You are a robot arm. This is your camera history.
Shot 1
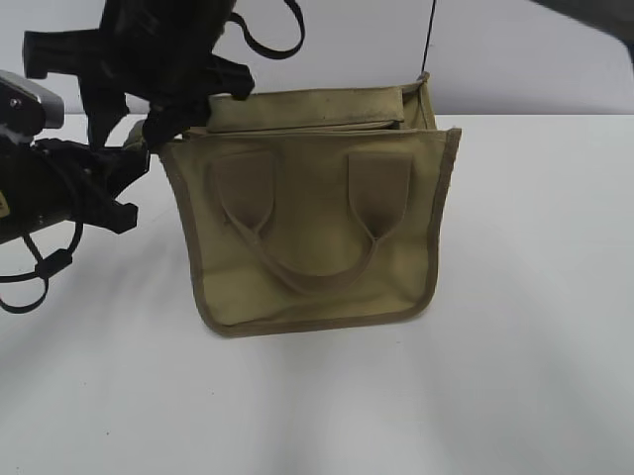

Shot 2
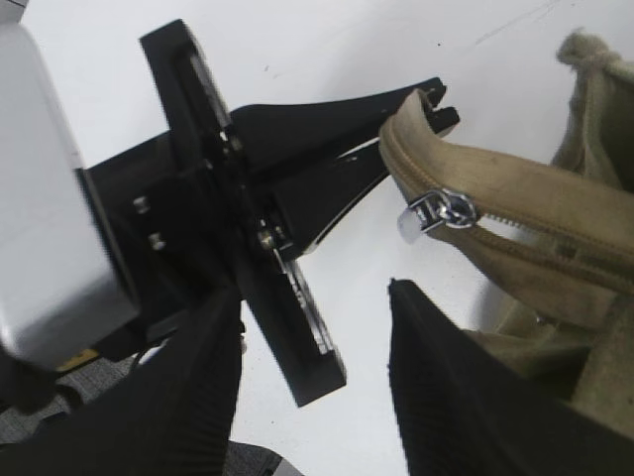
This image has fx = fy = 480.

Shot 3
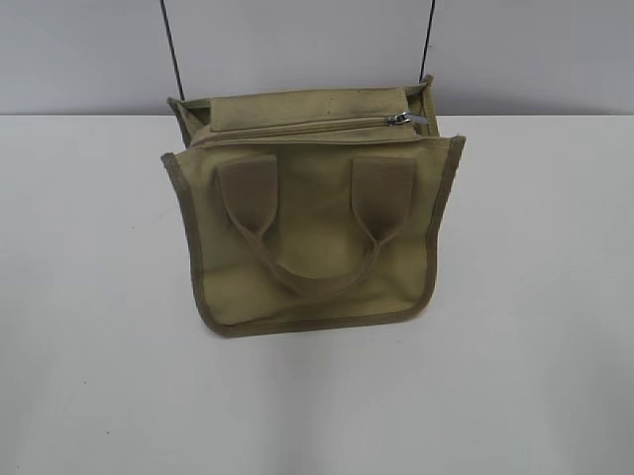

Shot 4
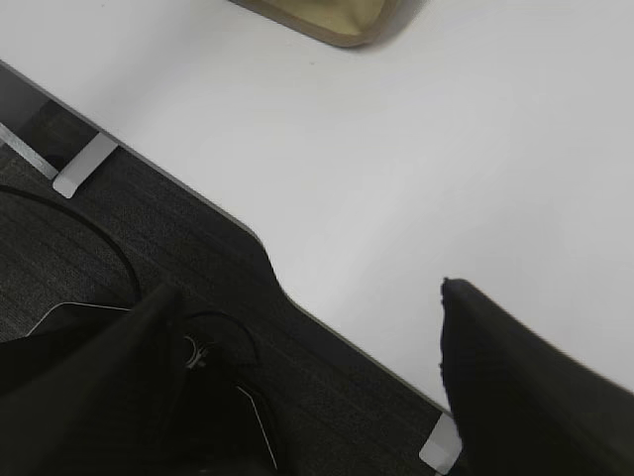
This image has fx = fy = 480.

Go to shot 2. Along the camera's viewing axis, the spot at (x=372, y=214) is 0.322 m out.
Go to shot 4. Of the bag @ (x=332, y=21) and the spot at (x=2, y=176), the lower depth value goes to the bag @ (x=332, y=21).
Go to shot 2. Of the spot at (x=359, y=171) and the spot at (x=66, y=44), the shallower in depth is the spot at (x=359, y=171).
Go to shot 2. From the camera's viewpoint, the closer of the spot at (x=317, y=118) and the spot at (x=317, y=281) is the spot at (x=317, y=118).
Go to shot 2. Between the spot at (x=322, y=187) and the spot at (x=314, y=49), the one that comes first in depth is the spot at (x=322, y=187).
